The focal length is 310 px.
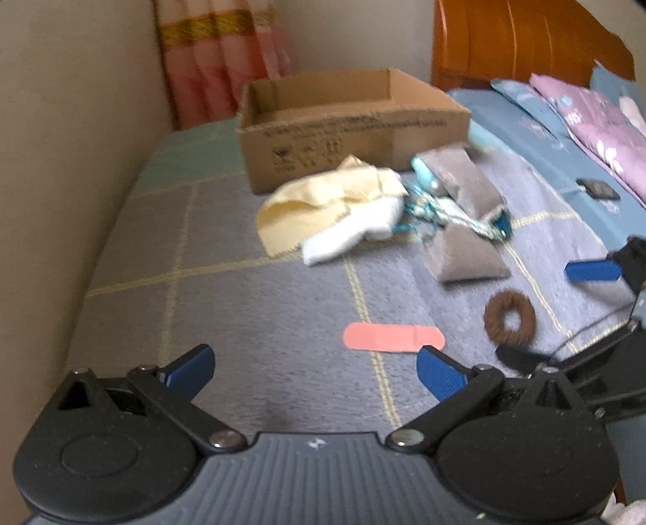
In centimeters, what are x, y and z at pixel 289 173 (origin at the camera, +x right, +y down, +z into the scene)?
(-3.4, -9.2, 31.0)

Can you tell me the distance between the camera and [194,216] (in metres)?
0.31

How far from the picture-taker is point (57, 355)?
0.19 metres

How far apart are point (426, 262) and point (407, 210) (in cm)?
8.7

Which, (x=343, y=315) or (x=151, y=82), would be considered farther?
(x=151, y=82)

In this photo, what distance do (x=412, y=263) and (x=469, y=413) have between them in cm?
18.8

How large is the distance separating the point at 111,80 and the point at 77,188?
0.22 metres

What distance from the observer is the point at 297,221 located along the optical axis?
27.6 cm

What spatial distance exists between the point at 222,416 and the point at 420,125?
319 millimetres

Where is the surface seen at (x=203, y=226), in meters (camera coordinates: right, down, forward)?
(-0.120, -0.036, 0.294)

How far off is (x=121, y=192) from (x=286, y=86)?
31.0 centimetres

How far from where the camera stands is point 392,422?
16.0 cm

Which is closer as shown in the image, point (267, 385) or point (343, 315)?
point (267, 385)

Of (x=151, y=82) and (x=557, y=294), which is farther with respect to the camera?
(x=151, y=82)

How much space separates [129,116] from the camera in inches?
16.20

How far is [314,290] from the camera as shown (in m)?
0.23

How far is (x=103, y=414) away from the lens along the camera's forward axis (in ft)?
0.17

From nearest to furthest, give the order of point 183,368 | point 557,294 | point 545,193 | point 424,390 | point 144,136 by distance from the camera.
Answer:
point 183,368 < point 424,390 < point 557,294 < point 545,193 < point 144,136

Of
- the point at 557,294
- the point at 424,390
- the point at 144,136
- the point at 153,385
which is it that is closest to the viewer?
the point at 153,385

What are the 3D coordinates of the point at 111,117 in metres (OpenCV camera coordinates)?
(-0.313, -0.221, 0.345)

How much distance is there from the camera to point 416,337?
0.654 ft

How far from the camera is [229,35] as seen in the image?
580mm

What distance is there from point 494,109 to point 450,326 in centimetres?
100.9
